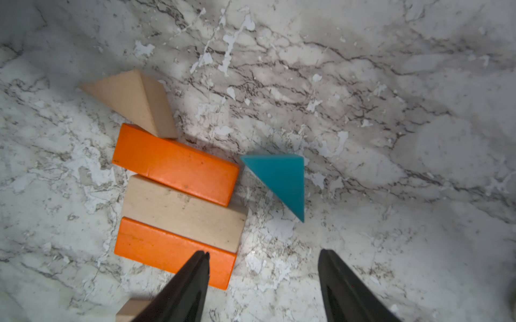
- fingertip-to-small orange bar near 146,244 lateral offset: 8.5 cm to the left
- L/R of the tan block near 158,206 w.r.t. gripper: left
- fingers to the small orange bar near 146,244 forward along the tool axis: 3.0 cm
